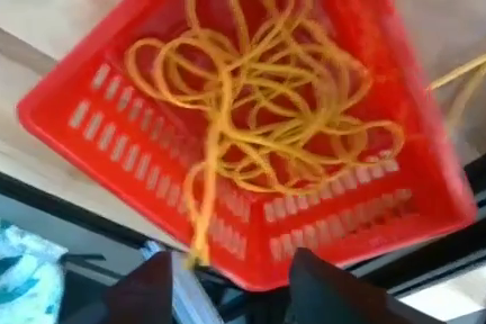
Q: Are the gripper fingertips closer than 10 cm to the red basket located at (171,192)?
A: yes
